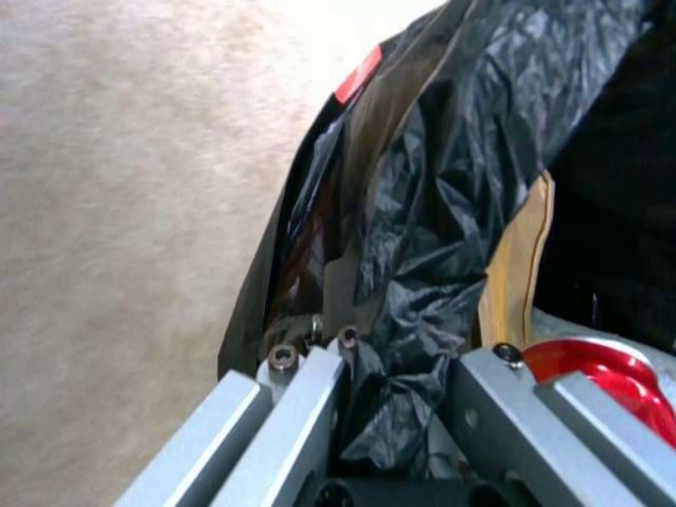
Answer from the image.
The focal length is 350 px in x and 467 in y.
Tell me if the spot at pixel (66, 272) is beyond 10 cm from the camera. Yep.
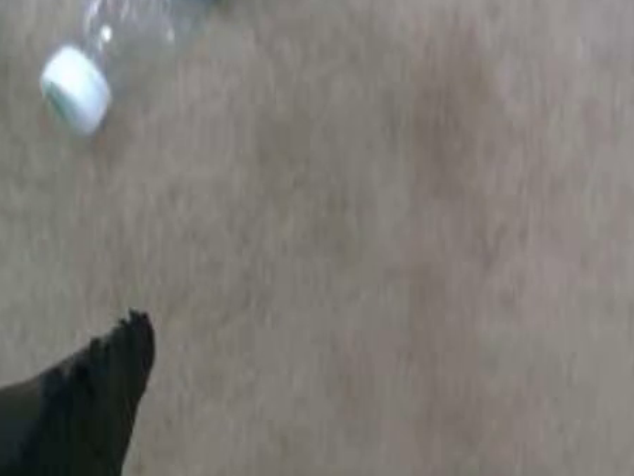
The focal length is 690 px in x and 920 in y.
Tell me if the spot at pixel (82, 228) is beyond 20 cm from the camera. Yep.
